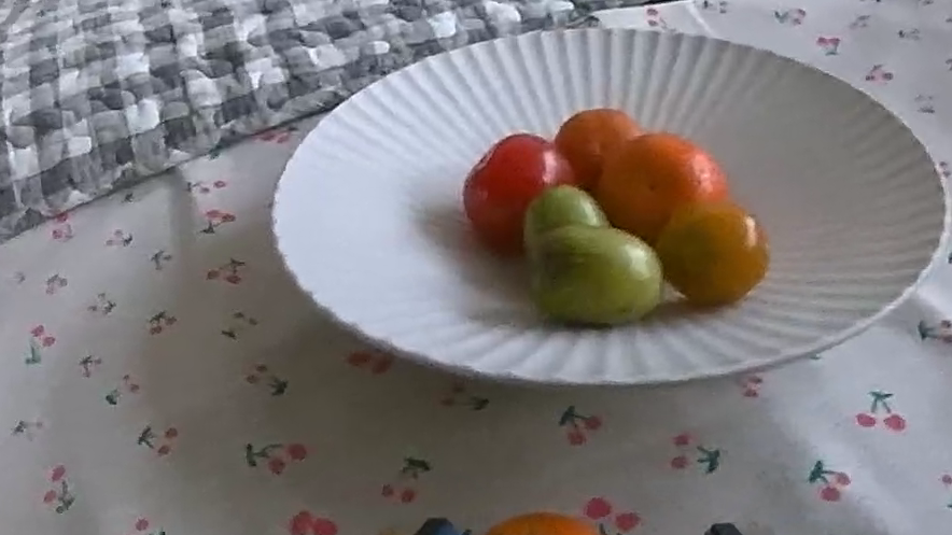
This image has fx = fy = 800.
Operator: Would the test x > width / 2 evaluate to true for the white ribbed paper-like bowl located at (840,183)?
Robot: yes
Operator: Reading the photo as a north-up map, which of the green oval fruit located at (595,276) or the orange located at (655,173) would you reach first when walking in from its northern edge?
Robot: the orange
